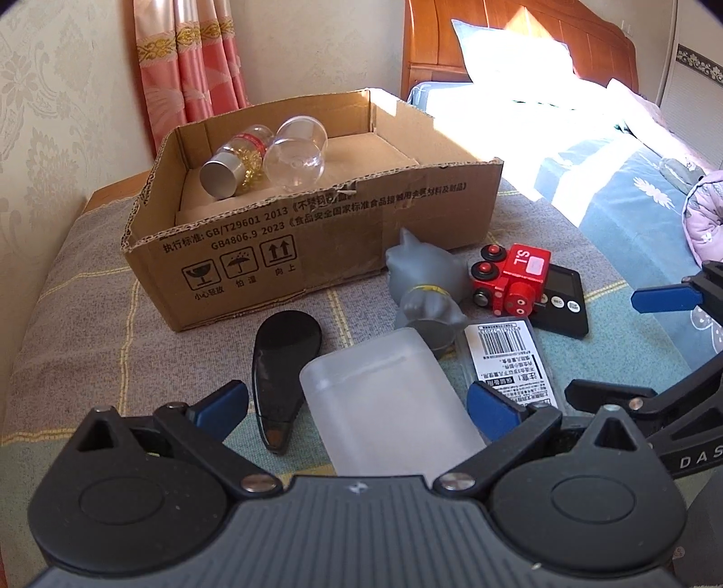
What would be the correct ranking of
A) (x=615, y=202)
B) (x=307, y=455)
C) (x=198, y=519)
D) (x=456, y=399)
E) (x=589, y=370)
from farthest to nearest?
1. (x=615, y=202)
2. (x=589, y=370)
3. (x=307, y=455)
4. (x=456, y=399)
5. (x=198, y=519)

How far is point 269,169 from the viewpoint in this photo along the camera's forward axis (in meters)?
0.276

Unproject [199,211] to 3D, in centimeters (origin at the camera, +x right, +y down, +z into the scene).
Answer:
(-14.2, -8.4, 27.4)

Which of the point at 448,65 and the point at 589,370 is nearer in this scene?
the point at 589,370

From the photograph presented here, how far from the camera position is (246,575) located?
0.037m

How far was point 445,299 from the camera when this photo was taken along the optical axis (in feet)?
0.565

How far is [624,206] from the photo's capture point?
545mm

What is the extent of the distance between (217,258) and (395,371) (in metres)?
0.117

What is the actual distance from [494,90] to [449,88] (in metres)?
0.195

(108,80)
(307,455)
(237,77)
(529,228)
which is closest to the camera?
(307,455)

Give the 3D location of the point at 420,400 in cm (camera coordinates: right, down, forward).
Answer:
(2.7, 4.0, 13.6)

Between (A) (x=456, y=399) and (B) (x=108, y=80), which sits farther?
(B) (x=108, y=80)

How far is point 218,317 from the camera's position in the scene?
0.213 metres

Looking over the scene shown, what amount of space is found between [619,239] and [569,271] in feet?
1.482

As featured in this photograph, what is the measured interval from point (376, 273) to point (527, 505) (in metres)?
0.203

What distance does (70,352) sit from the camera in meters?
0.188

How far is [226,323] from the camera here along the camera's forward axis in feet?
0.702

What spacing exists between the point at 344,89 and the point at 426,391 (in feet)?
4.833

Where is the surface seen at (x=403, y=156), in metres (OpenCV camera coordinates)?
(0.052, -0.162, 0.344)

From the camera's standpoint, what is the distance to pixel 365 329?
8.42 inches

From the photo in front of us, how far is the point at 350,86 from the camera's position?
1248 mm

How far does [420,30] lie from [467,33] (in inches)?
7.62

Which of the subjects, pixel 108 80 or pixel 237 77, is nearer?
pixel 108 80
